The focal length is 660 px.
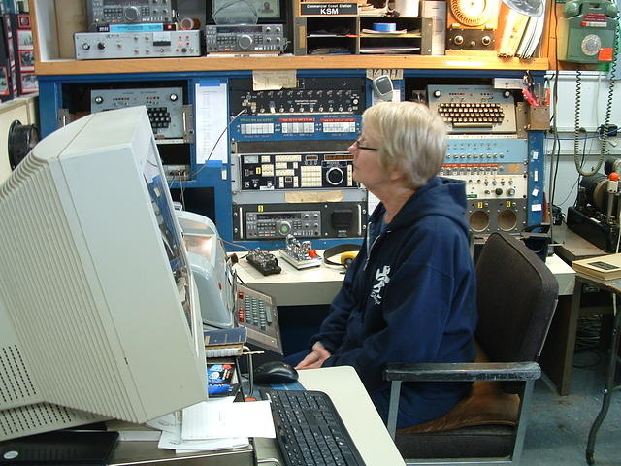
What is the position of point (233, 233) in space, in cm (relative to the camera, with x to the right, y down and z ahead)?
(-34, 0, 292)

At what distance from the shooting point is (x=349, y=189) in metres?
2.95

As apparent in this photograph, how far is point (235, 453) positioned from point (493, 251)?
4.02ft

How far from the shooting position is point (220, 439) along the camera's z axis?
3.50 ft

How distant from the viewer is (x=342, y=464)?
3.80 ft

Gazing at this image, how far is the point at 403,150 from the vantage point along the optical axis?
5.85 ft

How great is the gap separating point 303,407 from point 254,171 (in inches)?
65.8

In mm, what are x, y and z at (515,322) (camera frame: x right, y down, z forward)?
(551, 241, 1783)

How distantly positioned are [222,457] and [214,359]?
16.7 inches

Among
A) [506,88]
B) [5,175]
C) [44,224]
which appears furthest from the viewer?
[506,88]

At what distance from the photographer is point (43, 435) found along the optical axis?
1079 millimetres

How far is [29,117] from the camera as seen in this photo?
282 cm

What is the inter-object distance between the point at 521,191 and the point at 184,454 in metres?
2.38

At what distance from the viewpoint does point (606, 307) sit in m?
3.11

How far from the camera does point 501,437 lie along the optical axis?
176 centimetres

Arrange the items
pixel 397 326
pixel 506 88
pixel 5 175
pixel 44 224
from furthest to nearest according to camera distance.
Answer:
pixel 506 88, pixel 5 175, pixel 397 326, pixel 44 224

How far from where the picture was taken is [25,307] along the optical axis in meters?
0.94

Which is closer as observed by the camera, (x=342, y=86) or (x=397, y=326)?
(x=397, y=326)

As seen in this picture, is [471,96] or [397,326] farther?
[471,96]

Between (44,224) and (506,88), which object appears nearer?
(44,224)

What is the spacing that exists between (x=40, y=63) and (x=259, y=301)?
1423 millimetres

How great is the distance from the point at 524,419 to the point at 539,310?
293 millimetres

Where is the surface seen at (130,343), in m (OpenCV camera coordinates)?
(-0.25, 0.15, 0.91)
